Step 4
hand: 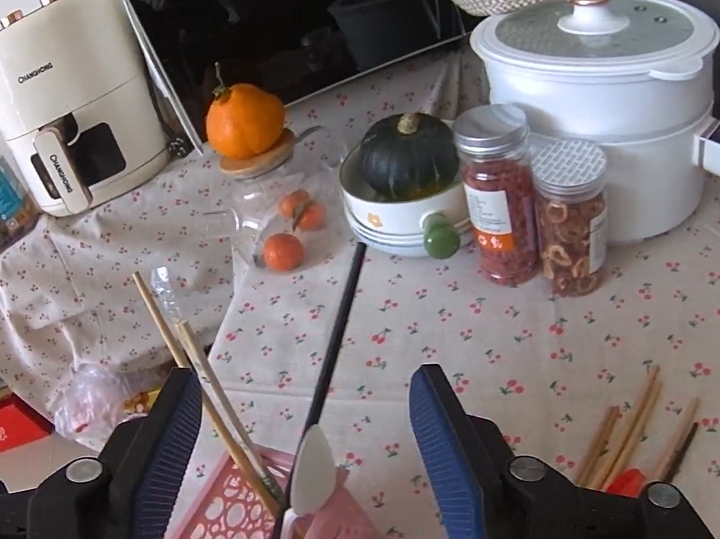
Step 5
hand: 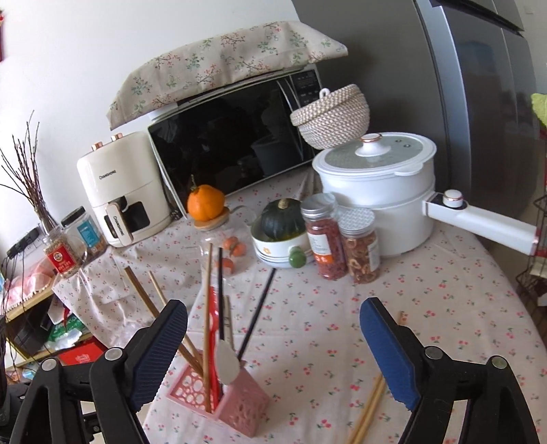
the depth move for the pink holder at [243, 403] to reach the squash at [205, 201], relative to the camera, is farther
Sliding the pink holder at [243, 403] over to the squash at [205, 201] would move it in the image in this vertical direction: up.
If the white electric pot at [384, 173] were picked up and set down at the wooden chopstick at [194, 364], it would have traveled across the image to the left.
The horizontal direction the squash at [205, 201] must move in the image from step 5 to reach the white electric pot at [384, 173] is right.
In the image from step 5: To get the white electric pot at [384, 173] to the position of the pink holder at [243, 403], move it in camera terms 19.8 centimetres left, 28.0 centimetres down and 10.6 centimetres back.
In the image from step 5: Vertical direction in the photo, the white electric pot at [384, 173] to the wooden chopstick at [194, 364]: down.
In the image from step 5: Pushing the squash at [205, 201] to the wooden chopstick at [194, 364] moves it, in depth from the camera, closer
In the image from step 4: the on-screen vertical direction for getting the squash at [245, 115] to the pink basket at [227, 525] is down
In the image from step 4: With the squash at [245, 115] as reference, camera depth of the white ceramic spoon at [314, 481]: closer.
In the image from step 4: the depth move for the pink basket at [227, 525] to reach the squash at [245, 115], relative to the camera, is farther
